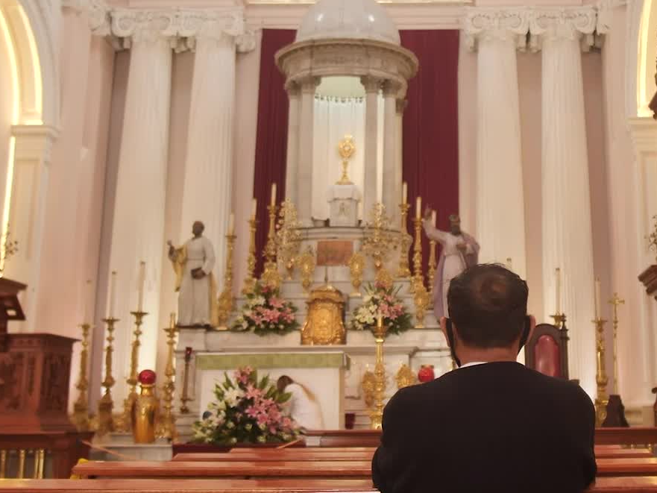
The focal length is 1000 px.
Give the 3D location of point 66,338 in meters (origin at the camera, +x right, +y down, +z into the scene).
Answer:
(-2.48, 0.88, 9.53)

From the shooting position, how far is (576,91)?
675 inches

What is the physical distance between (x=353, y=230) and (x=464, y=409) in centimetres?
1239

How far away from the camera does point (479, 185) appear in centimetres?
1715

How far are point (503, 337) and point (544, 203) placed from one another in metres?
14.6

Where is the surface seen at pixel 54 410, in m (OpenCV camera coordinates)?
(-2.48, 1.49, 9.12)

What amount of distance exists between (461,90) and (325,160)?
3.29m

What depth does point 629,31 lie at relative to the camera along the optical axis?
52.4 feet

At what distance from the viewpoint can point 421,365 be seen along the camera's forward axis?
42.9 feet

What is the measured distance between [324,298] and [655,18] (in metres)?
6.75

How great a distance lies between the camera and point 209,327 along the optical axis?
13800mm

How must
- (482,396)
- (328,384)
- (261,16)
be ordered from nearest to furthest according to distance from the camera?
(482,396), (328,384), (261,16)

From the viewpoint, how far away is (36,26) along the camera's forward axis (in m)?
15.8

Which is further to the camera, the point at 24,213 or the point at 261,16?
the point at 261,16

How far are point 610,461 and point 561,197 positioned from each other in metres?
13.1

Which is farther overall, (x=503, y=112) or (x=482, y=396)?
(x=503, y=112)

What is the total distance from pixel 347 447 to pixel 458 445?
4.71m

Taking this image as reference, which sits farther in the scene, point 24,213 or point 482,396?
point 24,213

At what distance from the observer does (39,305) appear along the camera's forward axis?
613 inches

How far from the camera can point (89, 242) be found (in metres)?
17.6

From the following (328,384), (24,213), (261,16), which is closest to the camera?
(328,384)

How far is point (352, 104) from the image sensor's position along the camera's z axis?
1726 cm

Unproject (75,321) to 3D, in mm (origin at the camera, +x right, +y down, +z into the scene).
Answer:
(-4127, 1218, 16418)
